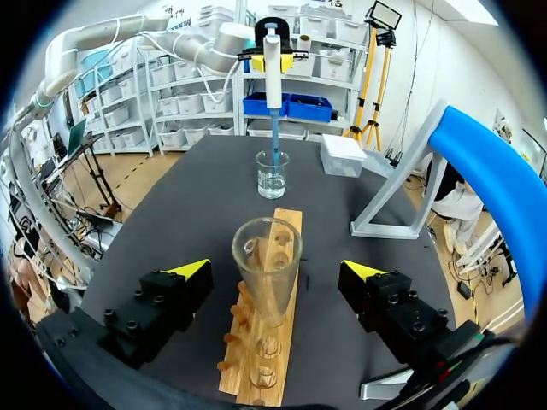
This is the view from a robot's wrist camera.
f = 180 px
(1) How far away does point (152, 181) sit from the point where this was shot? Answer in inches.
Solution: Approximately 64.8 inches.
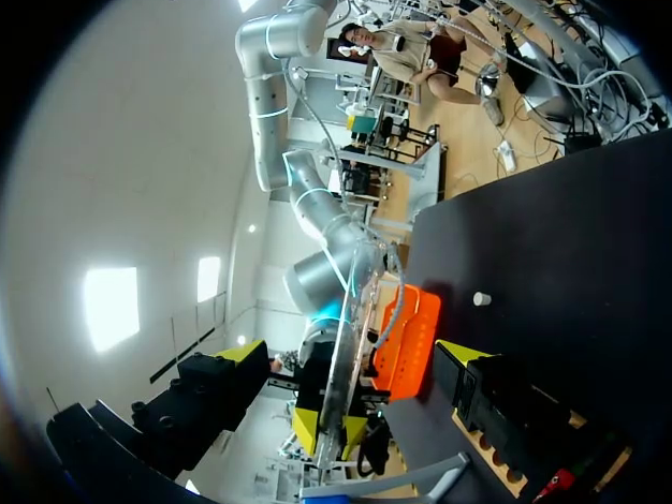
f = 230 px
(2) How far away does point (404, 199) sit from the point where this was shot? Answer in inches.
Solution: Approximately 123.0 inches.
